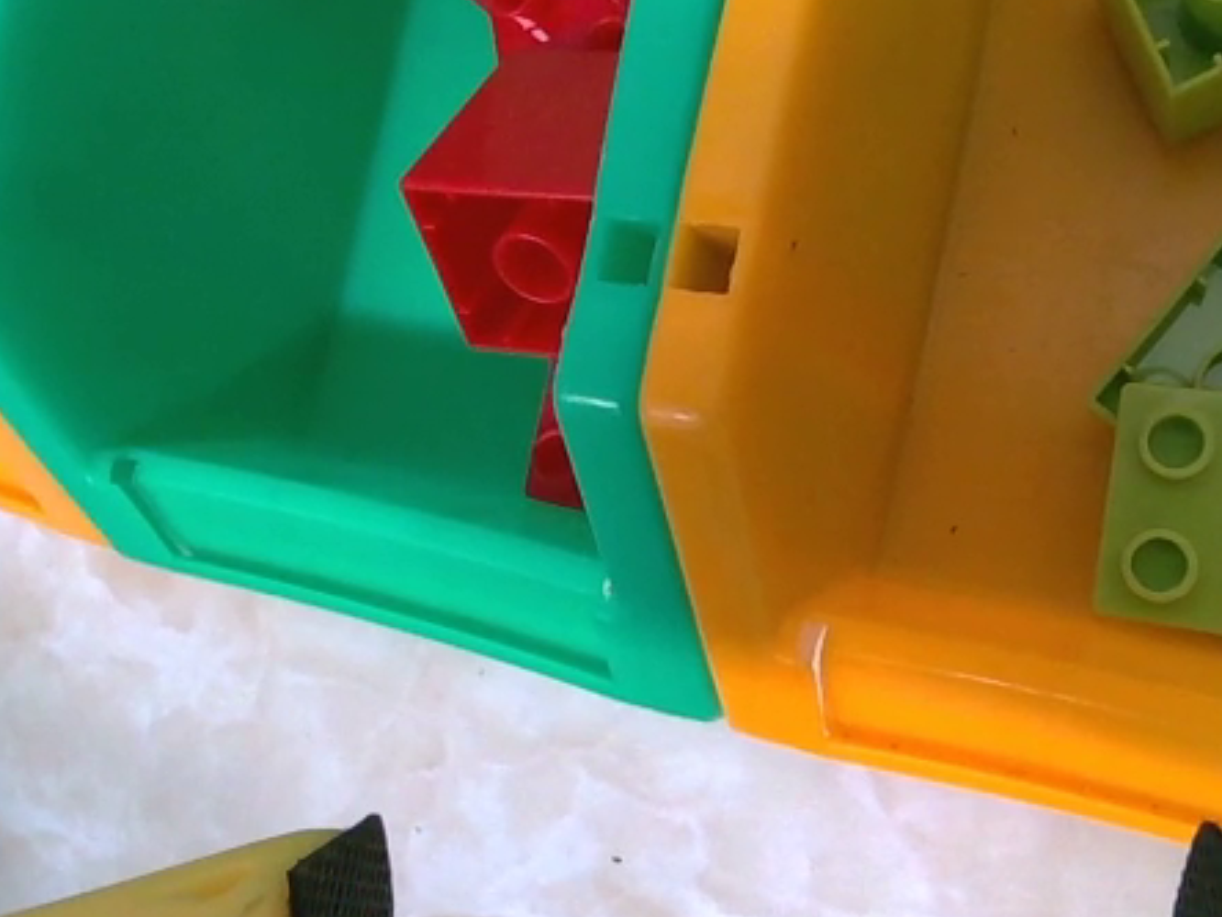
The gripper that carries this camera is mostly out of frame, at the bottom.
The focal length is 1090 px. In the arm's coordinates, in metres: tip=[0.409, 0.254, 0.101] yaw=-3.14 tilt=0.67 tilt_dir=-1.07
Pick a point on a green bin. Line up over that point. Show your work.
Green bin: at (169, 216)
Where the gripper would land: (921, 789)
Offset right in the image ≈ -0.123 m
Offset up in the image ≈ 0.089 m
Image right, in the arm's axes = (cos(yaw), sin(yaw)) = (cos(-3.14), sin(-3.14)) = (-1.000, -0.002)
Image up, in the arm's axes = (-sin(yaw), cos(yaw)) = (0.002, -1.000)
Move = offset right * image right + offset up * image up = -0.123 * (-1.000, -0.002) + 0.089 * (0.002, -1.000) = (0.123, -0.089) m
Goal = tip + move = (0.409, 0.254) + (0.123, -0.089) = (0.532, 0.165) m
Distance to move = sqrt(0.123^2 + (-0.089)^2) = 0.152 m
Already lined up (within 0.02 m)? 0.152 >= 0.02, so no
